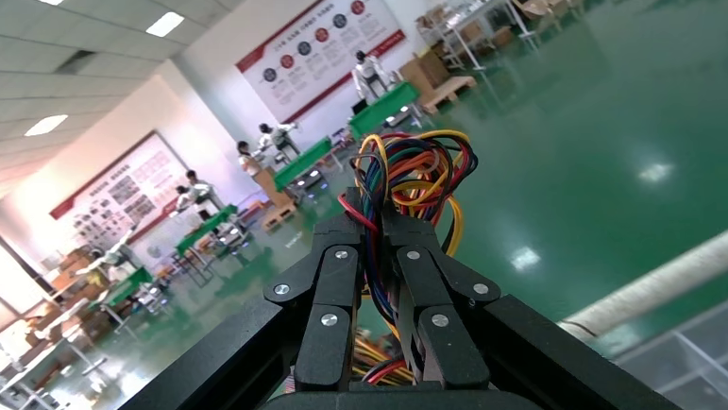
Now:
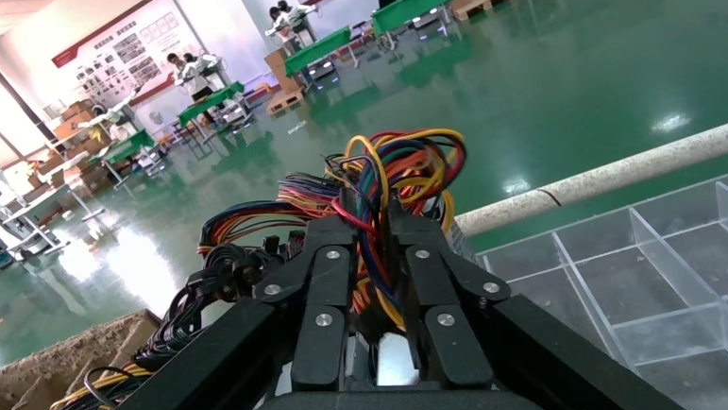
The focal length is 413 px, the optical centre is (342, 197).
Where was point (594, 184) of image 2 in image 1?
[627, 309]
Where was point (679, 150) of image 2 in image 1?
[706, 260]
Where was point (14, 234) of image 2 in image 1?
[8, 405]
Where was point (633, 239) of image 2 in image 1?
[691, 365]
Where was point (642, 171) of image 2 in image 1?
[674, 287]
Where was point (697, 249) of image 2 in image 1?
out of view
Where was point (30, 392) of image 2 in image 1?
out of view
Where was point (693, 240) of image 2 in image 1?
out of view
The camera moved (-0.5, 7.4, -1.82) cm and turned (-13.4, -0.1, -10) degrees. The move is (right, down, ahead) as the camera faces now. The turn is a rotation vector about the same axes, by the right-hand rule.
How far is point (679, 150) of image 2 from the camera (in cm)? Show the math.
In image 1: (706, 260)
Lens distortion: small
Corrected for the turn = (706, 260) rotated by (13.4, 0.1, 10) degrees = (690, 224)
Disparity in y = 224 − 150 = 74 px
Pixels from centre = 224 − 197 = 27 px
Depth = (focal length × move down − pixels from centre × move ahead) ÷ disparity = (413 × 7.4 − 27 × (-1.82)) ÷ 74 = (3056.2 − (-49.14)) ÷ 74 = 3105.34 ÷ 74 = 42.0 cm
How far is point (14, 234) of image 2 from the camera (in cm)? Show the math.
In image 1: (8, 405)
Lens distortion: small
Corrected for the turn = (8, 405) rotated by (13.4, 0.1, 10) degrees = (11, 240)
Disparity in y = 240 − 234 = 6 px, too small to triangulate
Depth by eye ≈ 448.5 cm
